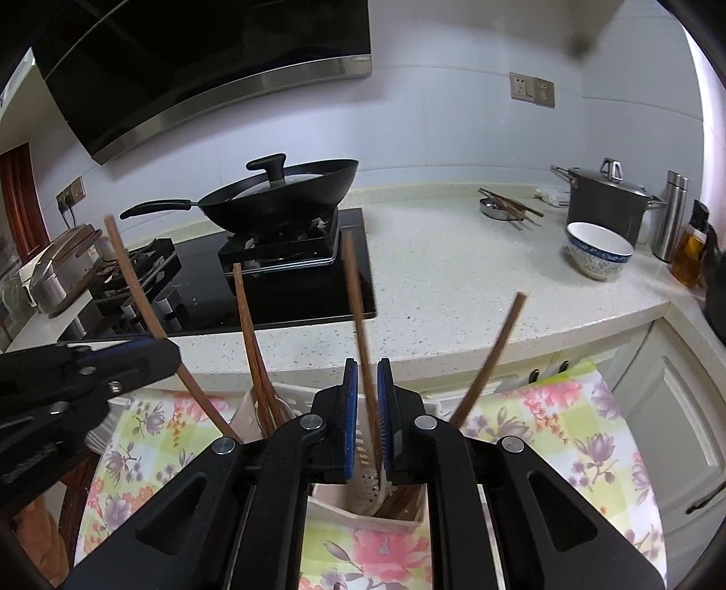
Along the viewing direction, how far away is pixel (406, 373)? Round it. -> Around 30 centimeters
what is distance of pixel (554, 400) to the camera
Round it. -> Around 30 centimeters
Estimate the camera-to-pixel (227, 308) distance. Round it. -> Around 39 centimeters
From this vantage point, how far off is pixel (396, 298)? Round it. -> Around 37 centimeters
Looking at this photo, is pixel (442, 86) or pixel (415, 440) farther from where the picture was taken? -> Pixel (442, 86)
